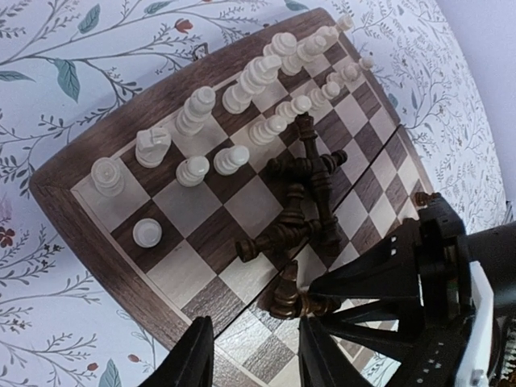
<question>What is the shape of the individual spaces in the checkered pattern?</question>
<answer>The individual spaces in the checkered pattern are square.</answer>
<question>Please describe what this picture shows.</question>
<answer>A black gripper is positioned over a wooden chessboard with white pieces standing along one side and dark brown pieces lying in a pile, all on a floral-patterned cloth.</answer>
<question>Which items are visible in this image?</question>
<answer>Chessboard, white and dark brown chess pieces, floral cloth, black gripper</answer>
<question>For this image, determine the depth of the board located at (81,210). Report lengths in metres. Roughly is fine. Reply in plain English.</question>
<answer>The board located at (81,210) is at a depth of 0.13 m.</answer>
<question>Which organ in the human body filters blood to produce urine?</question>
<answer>The kidney</answer>
